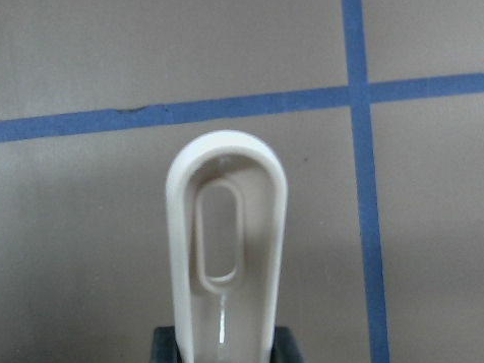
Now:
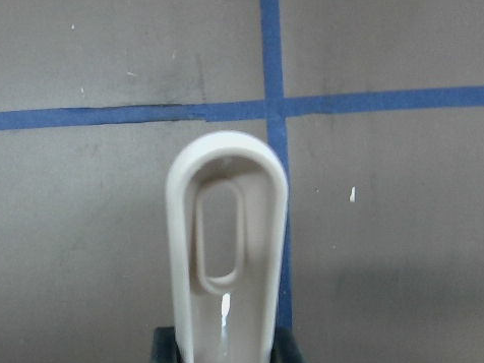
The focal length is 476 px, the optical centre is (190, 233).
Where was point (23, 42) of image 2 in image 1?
out of view
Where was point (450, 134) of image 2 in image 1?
[56, 165]
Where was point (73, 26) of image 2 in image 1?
out of view
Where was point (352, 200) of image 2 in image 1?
out of view
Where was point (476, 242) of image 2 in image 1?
[100, 279]
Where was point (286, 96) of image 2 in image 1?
out of view
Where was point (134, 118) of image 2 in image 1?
out of view
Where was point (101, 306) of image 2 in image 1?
out of view
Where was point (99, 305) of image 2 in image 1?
out of view
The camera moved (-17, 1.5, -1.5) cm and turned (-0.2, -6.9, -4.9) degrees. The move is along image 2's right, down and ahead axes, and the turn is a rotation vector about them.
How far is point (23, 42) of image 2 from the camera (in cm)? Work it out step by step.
Match in image 1: out of view, so can't triangulate
Depth by eye ≈ 26.3 cm
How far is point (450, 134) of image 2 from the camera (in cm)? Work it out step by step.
Match in image 1: (56, 165)
Lens distortion: small
With the camera's turn undone = (56, 165) rotated by (0.2, 6.9, 4.9) degrees = (122, 157)
Parallax in x = 122 - 450 = -328 px
Pixels from centre = 122 - 190 = -68 px
Depth = (focal length × move right - pixels from centre × move ahead) / parallax = (476 × (-17) - (-68) × (-1.5)) / (-328) = (-8092 - 102) / (-328) = -8194 / (-328) = 25.0 cm
